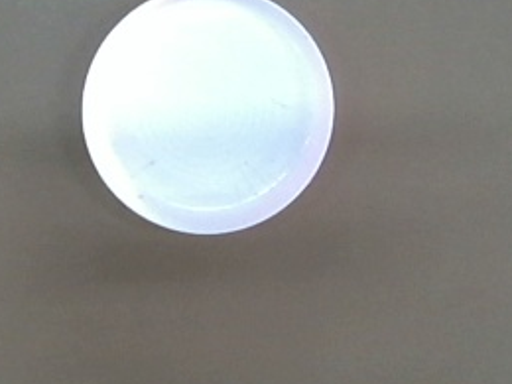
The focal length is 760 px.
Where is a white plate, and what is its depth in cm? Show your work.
Position in the image: (207, 95)
Opposite edges: (83, 110), (333, 110)
Apparent span = 333 - 83 = 250 px
True span ≈ 18.4 cm
Distance from the camera = focal length × true span / apparent span = 760 × 18.4 / 250 = 55.9 cm
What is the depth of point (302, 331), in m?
0.61
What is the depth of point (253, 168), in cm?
57.9
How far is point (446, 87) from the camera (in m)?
0.57
